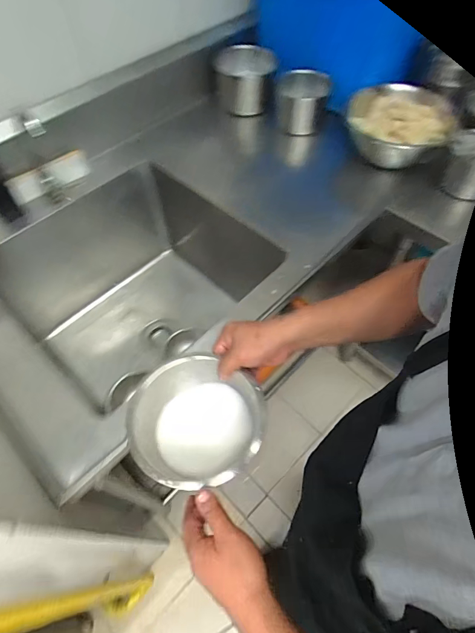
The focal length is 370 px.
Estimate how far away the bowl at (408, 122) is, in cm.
93.4
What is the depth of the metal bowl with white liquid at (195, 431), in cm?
49.7
